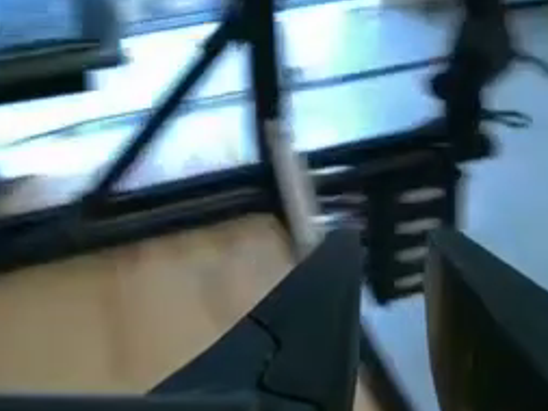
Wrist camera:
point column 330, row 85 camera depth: 3145 millimeters
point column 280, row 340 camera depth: 70 millimeters
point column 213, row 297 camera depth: 687 millimeters
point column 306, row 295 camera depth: 81 millimeters
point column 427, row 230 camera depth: 887 millimeters
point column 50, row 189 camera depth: 826 millimeters
